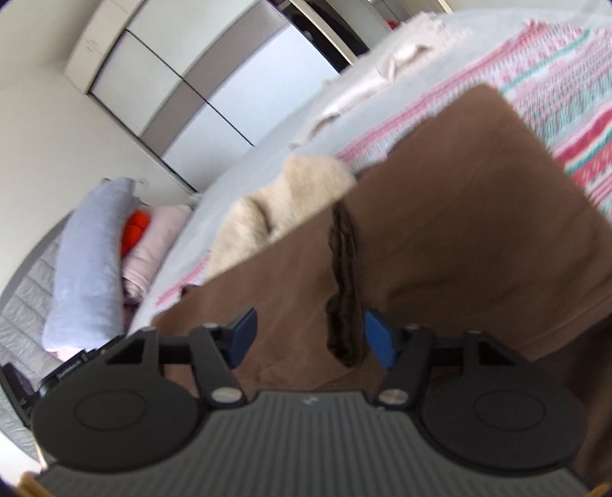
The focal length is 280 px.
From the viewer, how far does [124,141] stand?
1982mm

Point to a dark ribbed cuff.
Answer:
(344,283)

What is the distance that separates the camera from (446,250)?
153 millimetres

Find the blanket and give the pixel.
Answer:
[565,107]

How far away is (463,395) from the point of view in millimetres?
53

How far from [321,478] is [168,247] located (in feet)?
4.31

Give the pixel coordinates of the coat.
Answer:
(459, 210)

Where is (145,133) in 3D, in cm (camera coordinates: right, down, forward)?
(-145.0, -101.7, 205.3)

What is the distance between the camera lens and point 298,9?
4.566ft

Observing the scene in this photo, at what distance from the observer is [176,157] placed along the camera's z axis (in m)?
2.20

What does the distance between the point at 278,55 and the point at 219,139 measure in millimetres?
826

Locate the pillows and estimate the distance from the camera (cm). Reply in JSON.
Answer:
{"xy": [88, 260], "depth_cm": 87.4}

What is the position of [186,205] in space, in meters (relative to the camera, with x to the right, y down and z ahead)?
(-0.672, -0.238, 1.425)

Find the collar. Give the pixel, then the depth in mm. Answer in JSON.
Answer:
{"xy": [283, 206], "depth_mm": 374}

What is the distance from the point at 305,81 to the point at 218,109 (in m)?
0.70

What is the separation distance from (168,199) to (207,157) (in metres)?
0.49

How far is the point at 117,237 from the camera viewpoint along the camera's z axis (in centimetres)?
97.6

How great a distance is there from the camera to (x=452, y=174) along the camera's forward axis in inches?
6.57

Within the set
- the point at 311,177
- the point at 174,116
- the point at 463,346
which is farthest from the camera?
the point at 174,116

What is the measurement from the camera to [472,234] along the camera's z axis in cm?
14.3

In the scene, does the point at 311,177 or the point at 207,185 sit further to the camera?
the point at 207,185

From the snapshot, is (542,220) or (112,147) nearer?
(542,220)
